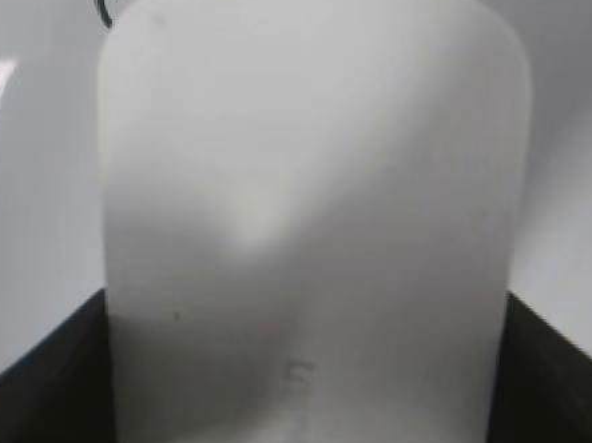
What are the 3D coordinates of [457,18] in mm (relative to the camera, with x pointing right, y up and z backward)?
(22, 28, -90)

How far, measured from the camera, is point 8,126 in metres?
0.239

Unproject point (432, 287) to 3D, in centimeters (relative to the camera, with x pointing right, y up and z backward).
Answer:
(2.0, -1.0, -9.9)

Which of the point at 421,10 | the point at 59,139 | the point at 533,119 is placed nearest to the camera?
the point at 421,10

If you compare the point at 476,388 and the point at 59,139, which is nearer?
the point at 476,388

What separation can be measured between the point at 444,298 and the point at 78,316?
0.056 meters

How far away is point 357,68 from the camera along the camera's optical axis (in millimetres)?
91

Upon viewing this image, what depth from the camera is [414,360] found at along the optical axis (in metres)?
0.101

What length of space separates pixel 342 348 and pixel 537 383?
2.8 centimetres

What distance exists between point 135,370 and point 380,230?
0.044 meters

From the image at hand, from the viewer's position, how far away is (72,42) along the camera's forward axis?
0.744ft

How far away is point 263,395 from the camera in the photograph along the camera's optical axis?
104 millimetres

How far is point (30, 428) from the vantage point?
0.076m

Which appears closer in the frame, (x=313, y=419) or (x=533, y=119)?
(x=313, y=419)

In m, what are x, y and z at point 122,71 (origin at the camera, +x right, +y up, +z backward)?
(-0.025, 0.022, -0.094)

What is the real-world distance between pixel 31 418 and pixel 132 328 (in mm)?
26

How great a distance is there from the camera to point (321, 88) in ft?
0.303

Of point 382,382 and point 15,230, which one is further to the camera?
point 15,230

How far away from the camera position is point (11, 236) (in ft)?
0.816

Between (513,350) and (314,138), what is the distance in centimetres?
4.3

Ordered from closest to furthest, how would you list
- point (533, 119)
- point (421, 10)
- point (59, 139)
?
1. point (421, 10)
2. point (533, 119)
3. point (59, 139)

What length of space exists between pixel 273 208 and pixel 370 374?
0.098 ft

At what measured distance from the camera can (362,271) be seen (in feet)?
0.323
